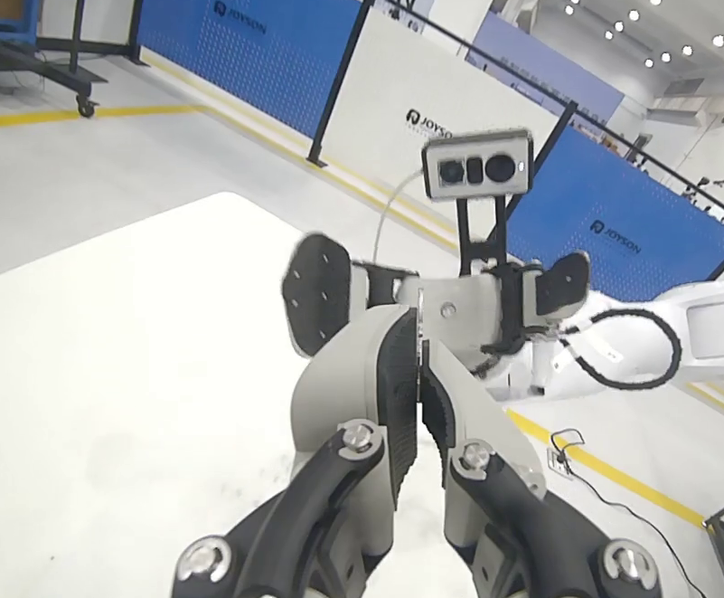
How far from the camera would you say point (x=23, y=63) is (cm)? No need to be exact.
Approx. 233 cm
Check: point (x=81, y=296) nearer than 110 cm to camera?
Yes
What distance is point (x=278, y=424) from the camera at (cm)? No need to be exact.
Approx. 45 cm
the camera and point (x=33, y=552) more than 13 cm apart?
Yes
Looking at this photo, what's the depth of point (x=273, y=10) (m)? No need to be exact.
Approx. 3.25 m
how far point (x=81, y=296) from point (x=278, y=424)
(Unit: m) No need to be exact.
Approx. 0.25 m
